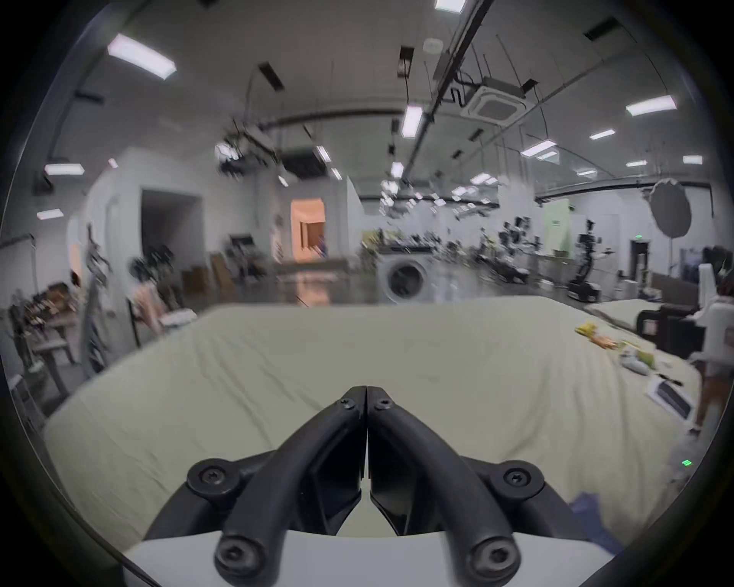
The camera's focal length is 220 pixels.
From where this photo was taken, how far away is the spot at pixel (248, 422)?
[A] 21 centimeters
[B] 74 centimeters
[C] 49 centimeters
[D] 32 centimeters
D
Is the spot at pixel (195, 182) further back in the scene than the spot at pixel (251, 250)?
[A] No
[B] Yes
A
Tell me how far into the scene the spot at pixel (221, 136) sits, measured from the camera.
[A] 71 centimeters
[B] 443 centimeters
[C] 240 centimeters
[D] 131 centimeters
B
Which one is closer up, the spot at pixel (283, 162) or the spot at pixel (403, 291)?
[A] the spot at pixel (403, 291)
[B] the spot at pixel (283, 162)
A
Does the spot at pixel (225, 351) fall at a range of less than 40 centimeters from the camera?
[A] No
[B] Yes
A
